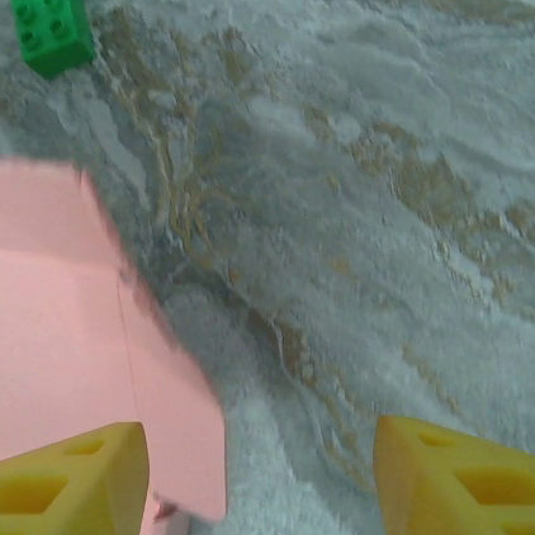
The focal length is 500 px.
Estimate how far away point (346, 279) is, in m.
0.22
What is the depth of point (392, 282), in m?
0.22
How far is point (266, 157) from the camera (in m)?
0.24
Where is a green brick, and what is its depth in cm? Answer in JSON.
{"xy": [55, 36], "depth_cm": 24.6}
